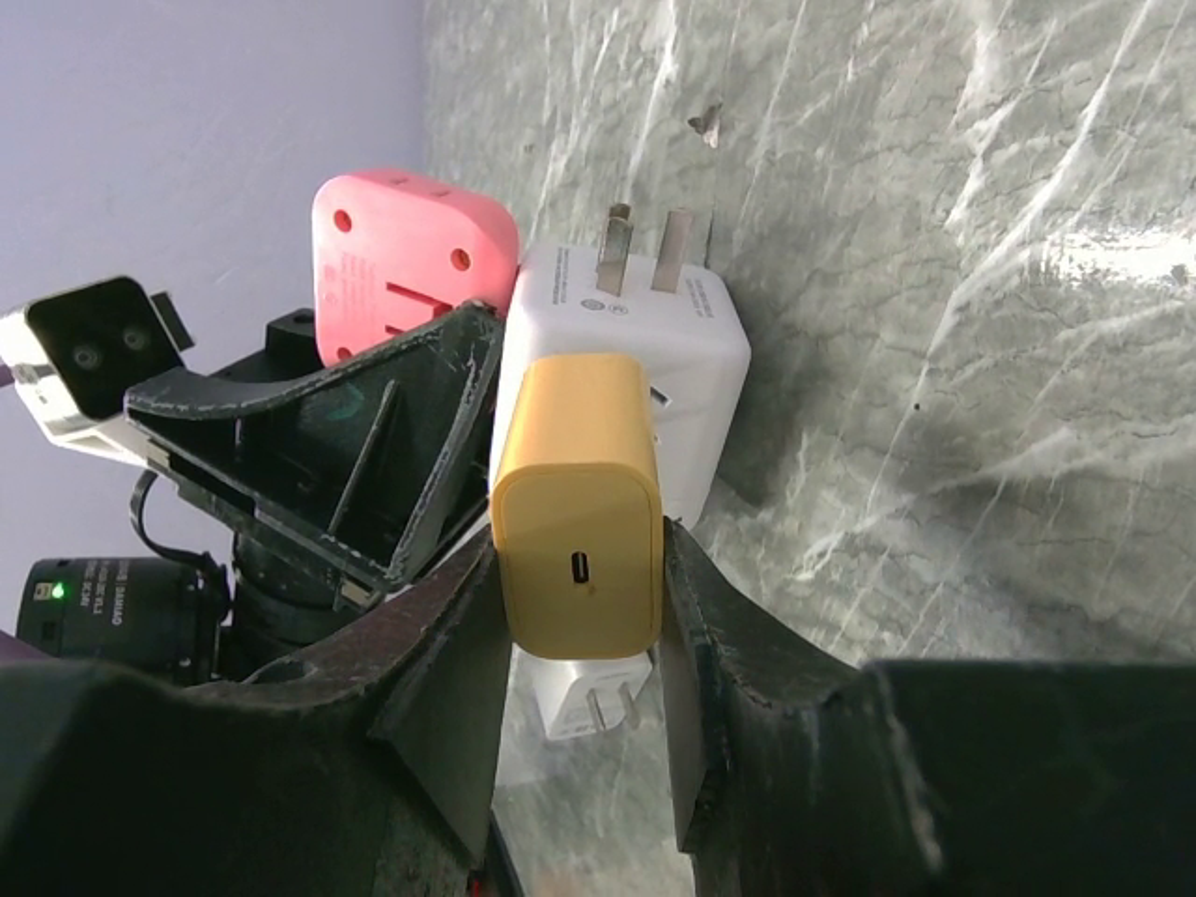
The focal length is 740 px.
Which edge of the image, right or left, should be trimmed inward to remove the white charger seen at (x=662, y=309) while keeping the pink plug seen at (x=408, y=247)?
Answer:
right
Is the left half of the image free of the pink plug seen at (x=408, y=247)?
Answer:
no
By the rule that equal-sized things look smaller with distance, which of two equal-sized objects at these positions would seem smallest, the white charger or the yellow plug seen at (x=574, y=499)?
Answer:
the white charger
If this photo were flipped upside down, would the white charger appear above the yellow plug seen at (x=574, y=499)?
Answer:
no
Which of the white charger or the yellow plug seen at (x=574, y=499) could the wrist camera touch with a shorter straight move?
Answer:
the yellow plug
